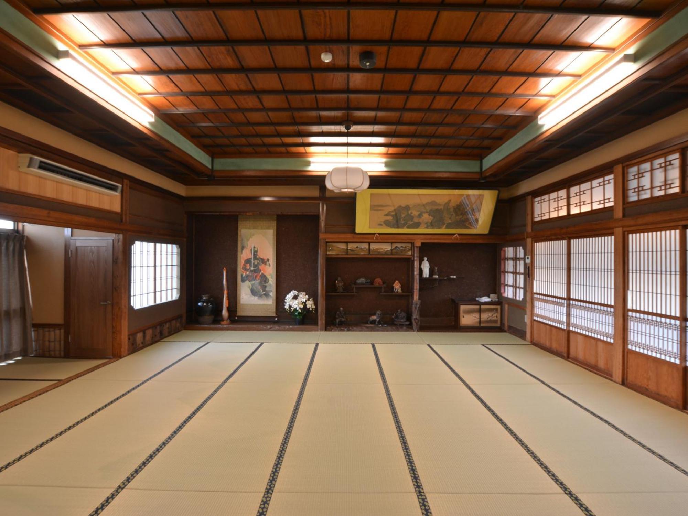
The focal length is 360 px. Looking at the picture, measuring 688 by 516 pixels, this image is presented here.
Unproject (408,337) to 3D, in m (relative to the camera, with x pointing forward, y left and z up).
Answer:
(6.68, -1.21, -1.50)

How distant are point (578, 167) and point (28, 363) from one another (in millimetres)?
8142

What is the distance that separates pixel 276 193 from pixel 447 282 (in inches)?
160

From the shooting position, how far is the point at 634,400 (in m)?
3.67

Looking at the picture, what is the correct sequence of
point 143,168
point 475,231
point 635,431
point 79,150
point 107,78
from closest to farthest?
point 635,431, point 107,78, point 79,150, point 143,168, point 475,231

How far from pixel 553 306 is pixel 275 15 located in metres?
5.59

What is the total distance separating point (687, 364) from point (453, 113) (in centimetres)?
361

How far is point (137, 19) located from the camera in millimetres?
2812

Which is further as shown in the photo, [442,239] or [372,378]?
[442,239]

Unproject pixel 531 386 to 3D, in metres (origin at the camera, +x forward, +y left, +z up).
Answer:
(4.06, -2.14, -1.46)

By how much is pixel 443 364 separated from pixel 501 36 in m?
3.84

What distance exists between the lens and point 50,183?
399 centimetres

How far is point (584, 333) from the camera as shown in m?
4.94

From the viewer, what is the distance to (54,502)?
6.84 feet

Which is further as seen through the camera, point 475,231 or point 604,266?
point 475,231

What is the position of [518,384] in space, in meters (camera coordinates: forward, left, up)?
(4.13, -2.02, -1.46)

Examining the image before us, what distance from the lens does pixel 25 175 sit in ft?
12.0

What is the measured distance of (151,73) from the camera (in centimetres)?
357

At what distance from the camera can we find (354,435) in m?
2.89

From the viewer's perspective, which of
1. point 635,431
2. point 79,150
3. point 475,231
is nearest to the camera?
point 635,431

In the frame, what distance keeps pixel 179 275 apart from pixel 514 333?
6677 millimetres

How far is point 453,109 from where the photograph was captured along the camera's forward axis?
4477 millimetres

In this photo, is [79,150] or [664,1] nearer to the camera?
[664,1]
